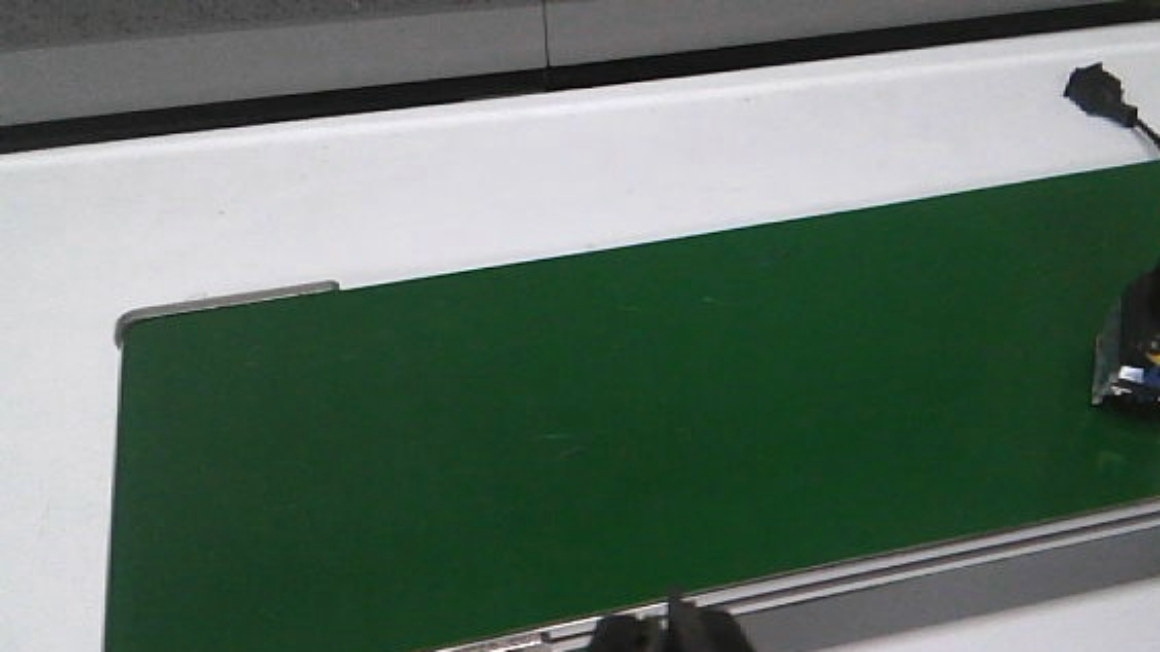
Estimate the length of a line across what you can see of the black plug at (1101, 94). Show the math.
True size: about 4.2 cm
Opposite edges: (1073, 72), (1135, 122)
Apparent size = sqrt((1135 - 1073)^2 + (122 - 72)^2) = 80 px
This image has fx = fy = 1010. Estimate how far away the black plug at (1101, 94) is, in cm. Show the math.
Depth = focal length * true size / apparent size = 1010 * 4.2 / 80 = 53.0 cm
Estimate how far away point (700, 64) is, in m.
0.56
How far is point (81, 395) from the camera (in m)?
0.43
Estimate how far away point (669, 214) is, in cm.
49.8
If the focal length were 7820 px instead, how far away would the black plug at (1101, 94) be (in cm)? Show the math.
Depth = focal length * true size / apparent size = 7820 * 4.2 / 80 = 410.6 cm
